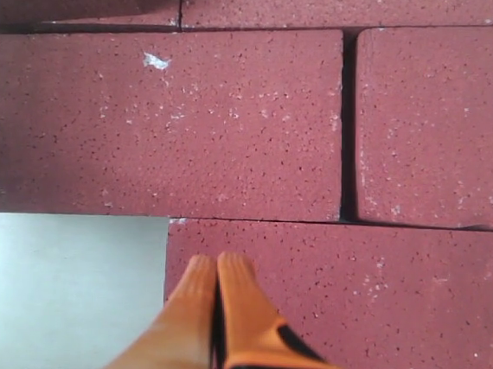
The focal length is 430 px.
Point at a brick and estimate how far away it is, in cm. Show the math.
Location: (428, 80)
Edge pixels: (427, 28), (427, 225)
Apparent span = 225 - 28 = 197 px
Real span: about 11.5 cm
Distance = focal length * real span / apparent span = 430 * 11.5 / 197 = 25.1 cm
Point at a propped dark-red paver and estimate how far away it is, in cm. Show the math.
Location: (211, 125)
Edge pixels: (153, 215), (157, 34)
Apparent span = sqrt((157 - 153)^2 + (215 - 34)^2) = 181 px
Real span: about 11.6 cm
Distance = focal length * real span / apparent span = 430 * 11.6 / 181 = 27.6 cm
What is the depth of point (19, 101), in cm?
28.2
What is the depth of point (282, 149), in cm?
25.9
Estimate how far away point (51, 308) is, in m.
0.315
